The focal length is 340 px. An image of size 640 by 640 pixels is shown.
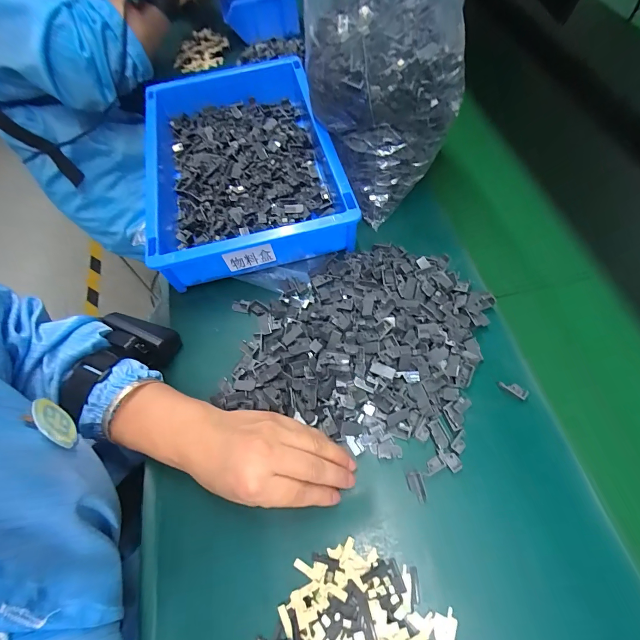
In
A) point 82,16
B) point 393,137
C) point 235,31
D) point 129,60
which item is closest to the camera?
point 393,137

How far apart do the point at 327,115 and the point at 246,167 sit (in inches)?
4.57

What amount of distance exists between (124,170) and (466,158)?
2.187 ft

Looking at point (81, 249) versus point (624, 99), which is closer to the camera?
point (624, 99)

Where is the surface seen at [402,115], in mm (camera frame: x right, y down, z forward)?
(81, -202, 335)

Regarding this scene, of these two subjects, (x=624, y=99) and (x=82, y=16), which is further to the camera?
(x=624, y=99)

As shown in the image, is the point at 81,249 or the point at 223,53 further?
the point at 81,249

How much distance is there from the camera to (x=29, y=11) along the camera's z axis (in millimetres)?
449

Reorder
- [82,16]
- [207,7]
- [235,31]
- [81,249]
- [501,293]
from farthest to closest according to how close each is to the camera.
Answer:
[81,249] → [501,293] → [235,31] → [207,7] → [82,16]

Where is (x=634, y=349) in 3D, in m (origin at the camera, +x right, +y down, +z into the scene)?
(0.762, 0.072, 0.825)

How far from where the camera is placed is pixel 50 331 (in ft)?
0.961

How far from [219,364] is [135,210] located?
51.8cm

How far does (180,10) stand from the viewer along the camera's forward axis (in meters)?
0.593

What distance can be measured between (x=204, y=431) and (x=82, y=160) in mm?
658

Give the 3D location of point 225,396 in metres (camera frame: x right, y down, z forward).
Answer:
(-0.088, 0.071, 0.316)

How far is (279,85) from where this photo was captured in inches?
18.85

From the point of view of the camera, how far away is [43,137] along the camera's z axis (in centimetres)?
61.6

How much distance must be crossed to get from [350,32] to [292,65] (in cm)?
14.4

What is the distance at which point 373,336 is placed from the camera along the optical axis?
308mm

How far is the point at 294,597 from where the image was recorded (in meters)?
0.250

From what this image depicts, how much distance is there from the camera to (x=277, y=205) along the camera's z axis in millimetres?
389

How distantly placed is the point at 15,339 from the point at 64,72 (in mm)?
459

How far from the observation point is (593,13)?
21.38 inches
